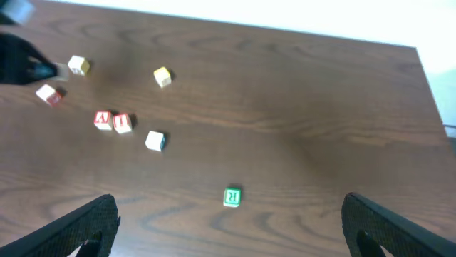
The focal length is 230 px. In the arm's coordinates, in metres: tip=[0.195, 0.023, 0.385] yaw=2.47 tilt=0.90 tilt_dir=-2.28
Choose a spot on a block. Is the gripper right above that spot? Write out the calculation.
Block: pixel (155, 140)
Spot straight below the gripper: (214, 238)
Gap right in the picture: about -0.132 m
Gap up in the picture: about 0.185 m
Picture right, in the arm's axes = (cos(yaw), sin(yaw)) = (cos(2.47), sin(2.47)) = (-0.783, 0.622)
Picture up, in the arm's axes = (-sin(yaw), cos(yaw)) = (-0.622, -0.783)
Move = gap right * picture right + gap up * picture up = -0.132 * (-0.783, 0.622) + 0.185 * (-0.622, -0.783) = (-0.012, -0.227) m
New position = tip + move = (0.195, 0.023) + (-0.012, -0.227) = (0.183, -0.204) m
Distance to move = sqrt((-0.012)^2 + (-0.227)^2) = 0.227 m
Lined up (within 0.02 m)? 0.227 >= 0.02, so no
